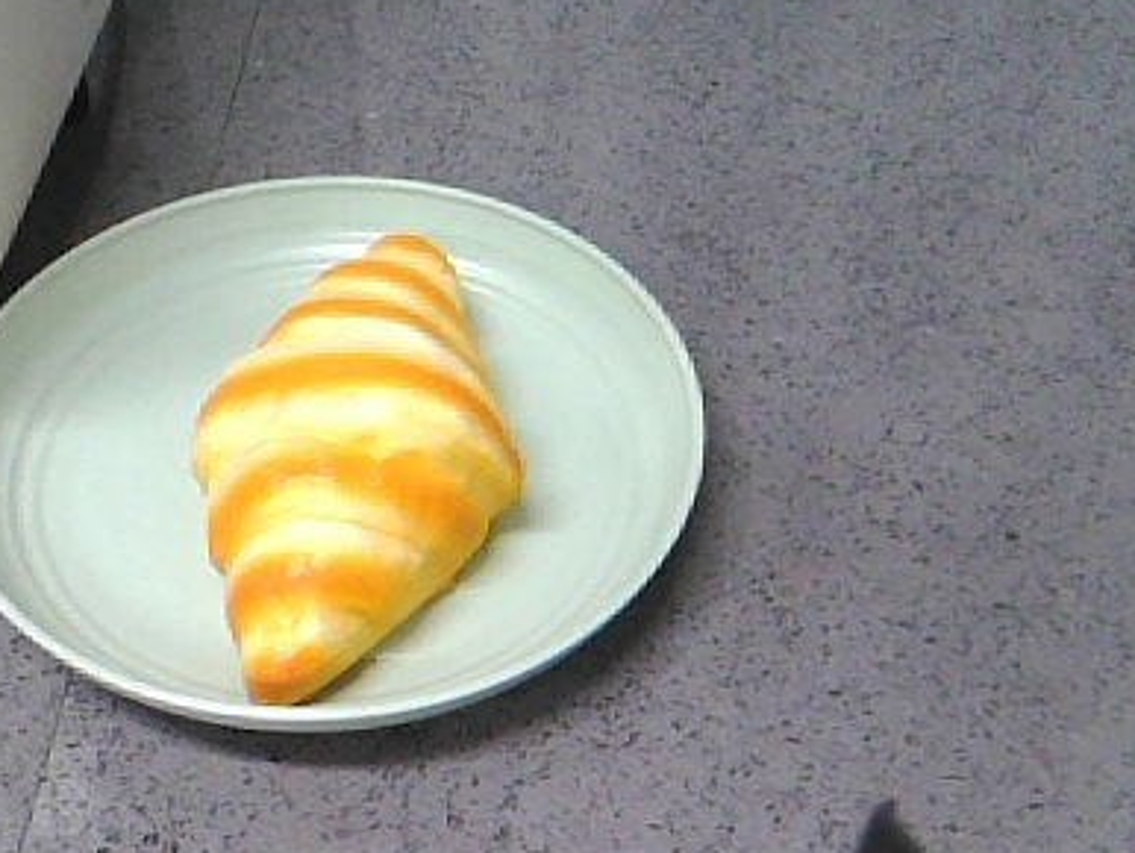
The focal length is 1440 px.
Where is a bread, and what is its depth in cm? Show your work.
Position in the image: (360, 463)
Edge pixels: (211, 514), (502, 412)
Size in the image = √((502 - 211)² + (514 - 412)²) = 308 px
Physical size ≈ 7.5 cm
Depth = focal length · physical size / size in the image = 1440 · 7.5 / 308 = 35.1 cm
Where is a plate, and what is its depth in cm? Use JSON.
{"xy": [72, 504], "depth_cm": 38.6}
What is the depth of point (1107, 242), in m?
0.452
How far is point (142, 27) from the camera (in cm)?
54.6
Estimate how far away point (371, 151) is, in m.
0.494
